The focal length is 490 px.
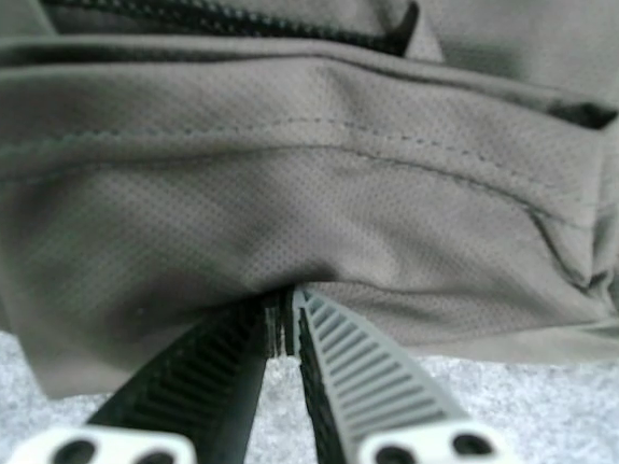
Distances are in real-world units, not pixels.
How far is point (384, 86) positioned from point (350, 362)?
0.059m

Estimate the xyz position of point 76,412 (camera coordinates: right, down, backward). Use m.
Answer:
(-0.068, 0.053, -0.144)

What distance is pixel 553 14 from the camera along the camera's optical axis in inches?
4.35

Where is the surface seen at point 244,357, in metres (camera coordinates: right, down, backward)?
(-0.013, 0.026, -0.101)

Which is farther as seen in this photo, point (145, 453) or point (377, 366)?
point (377, 366)

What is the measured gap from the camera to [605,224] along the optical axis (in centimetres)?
12.3

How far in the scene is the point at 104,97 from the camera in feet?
0.324

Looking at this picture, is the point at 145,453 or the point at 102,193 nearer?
the point at 145,453

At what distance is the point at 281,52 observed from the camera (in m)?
0.105

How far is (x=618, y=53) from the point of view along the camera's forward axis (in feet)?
0.374

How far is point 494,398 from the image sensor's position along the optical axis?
14.3cm

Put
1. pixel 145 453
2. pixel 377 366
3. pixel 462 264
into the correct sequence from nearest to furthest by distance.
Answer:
pixel 145 453, pixel 377 366, pixel 462 264

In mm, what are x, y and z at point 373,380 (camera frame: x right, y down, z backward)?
(11, 27, -89)

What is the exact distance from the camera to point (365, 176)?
0.114 meters

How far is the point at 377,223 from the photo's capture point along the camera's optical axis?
0.118 m

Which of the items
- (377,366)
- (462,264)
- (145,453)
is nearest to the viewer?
(145,453)

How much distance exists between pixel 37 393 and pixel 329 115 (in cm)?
11.6

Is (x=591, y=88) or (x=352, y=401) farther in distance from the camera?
(x=591, y=88)

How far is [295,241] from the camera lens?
116mm

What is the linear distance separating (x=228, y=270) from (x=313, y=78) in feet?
0.159

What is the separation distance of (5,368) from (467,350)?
0.129 meters

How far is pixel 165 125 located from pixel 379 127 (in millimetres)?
47
